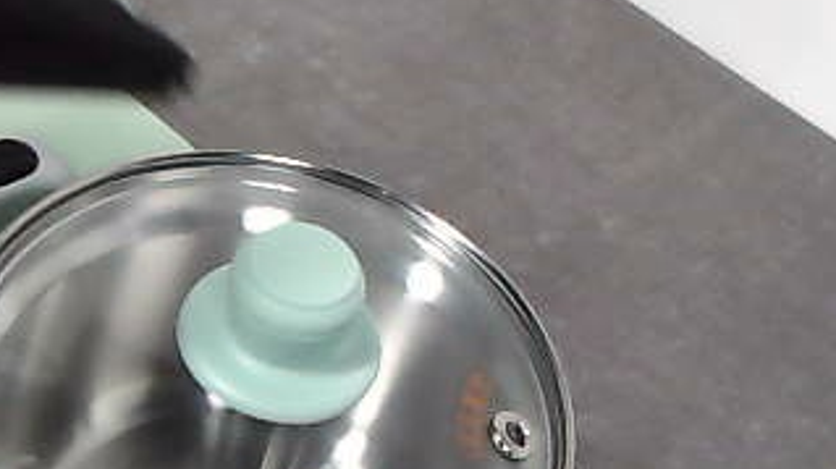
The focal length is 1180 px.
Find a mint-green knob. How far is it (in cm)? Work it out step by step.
Location: (276, 331)
Edges: (253, 237), (298, 423)
Span in pixels = sqrt((298 - 253)^2 + (423 - 237)^2) = 191 px
Physical span: about 4.3 cm
Depth = focal length * physical span / span in pixels = 1180 * 4.3 / 191 = 26.6 cm
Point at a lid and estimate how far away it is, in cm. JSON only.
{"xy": [258, 410], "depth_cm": 26.9}
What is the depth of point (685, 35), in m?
0.710
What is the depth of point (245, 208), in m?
0.343
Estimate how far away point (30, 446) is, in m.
0.285
